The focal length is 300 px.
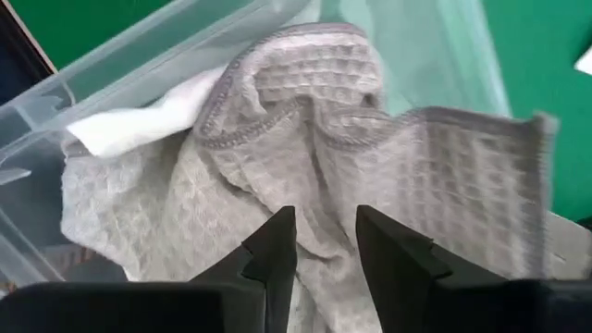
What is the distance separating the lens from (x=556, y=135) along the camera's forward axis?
0.254 meters

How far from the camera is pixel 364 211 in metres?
0.102

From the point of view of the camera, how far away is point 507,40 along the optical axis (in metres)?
0.227

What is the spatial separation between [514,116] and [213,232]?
25.3cm

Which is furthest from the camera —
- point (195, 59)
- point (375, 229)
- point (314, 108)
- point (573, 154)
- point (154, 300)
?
point (573, 154)

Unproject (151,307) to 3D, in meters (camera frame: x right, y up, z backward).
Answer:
(-0.018, -0.017, -0.035)

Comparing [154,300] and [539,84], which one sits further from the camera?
[539,84]

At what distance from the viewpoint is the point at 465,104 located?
24.1 cm

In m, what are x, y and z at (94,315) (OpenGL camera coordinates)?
(-0.025, -0.018, -0.036)

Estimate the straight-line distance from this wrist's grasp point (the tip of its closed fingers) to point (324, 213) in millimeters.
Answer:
52

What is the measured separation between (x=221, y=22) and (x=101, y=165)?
0.128 metres

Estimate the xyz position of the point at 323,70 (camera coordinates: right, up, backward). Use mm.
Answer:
(13, 53, -164)

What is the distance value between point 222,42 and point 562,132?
28.8 centimetres

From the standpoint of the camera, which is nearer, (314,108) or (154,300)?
(154,300)

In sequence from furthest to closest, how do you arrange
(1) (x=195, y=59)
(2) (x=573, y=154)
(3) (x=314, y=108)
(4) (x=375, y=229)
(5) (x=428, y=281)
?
(2) (x=573, y=154) → (1) (x=195, y=59) → (3) (x=314, y=108) → (4) (x=375, y=229) → (5) (x=428, y=281)

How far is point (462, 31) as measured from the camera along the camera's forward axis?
8.81 inches

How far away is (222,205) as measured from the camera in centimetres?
16.3

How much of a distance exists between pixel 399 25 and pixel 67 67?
0.820 feet

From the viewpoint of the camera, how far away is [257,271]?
2.44 inches

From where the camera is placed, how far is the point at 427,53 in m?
0.228

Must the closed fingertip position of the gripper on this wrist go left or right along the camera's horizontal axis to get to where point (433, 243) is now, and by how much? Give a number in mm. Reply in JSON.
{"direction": "right", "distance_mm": 23}

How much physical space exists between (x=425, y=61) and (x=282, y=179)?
0.499ft

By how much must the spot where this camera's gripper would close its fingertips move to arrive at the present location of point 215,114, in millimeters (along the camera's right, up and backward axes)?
(-55, 46, -47)

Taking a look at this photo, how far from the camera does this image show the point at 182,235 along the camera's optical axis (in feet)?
0.536

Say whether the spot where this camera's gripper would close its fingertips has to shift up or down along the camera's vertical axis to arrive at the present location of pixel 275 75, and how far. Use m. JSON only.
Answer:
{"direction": "up", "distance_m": 0.069}

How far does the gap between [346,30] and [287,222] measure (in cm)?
12.0
